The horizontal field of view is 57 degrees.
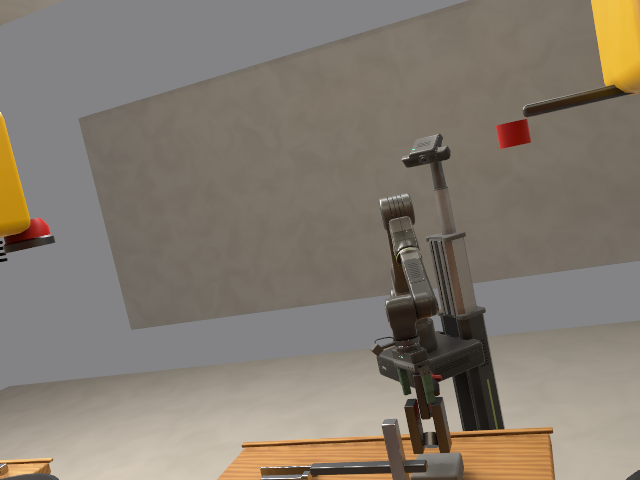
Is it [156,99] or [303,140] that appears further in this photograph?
[156,99]

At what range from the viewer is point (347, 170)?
727.7 centimetres

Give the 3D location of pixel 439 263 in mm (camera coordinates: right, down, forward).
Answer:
(436, 86, 2126)

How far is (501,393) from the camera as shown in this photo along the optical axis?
12.326ft

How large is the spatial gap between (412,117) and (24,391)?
5386mm

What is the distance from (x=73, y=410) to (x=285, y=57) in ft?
15.372

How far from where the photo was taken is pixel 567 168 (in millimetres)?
6465

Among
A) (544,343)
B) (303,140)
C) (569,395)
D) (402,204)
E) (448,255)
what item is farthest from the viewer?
(303,140)

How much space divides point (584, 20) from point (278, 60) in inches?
138.59

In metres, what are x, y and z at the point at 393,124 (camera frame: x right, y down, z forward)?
(0.883, -1.387, 7.002)

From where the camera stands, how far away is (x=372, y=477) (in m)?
1.611

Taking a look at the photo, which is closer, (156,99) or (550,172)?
(550,172)

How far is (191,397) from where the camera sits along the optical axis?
5.006 metres

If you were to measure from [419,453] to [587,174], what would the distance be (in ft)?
18.845

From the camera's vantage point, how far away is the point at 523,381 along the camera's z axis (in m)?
3.870

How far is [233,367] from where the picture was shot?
5.636 meters

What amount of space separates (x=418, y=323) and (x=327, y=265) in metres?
5.545

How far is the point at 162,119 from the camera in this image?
26.251 ft

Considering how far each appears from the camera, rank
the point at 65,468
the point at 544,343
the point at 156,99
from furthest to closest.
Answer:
the point at 156,99 > the point at 544,343 > the point at 65,468

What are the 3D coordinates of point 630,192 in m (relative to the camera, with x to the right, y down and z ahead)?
(3.356, -0.513, 6.303)

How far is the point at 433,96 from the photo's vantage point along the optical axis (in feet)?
22.311

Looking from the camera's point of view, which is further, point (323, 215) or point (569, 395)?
point (323, 215)

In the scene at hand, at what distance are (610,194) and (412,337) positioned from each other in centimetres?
573.7
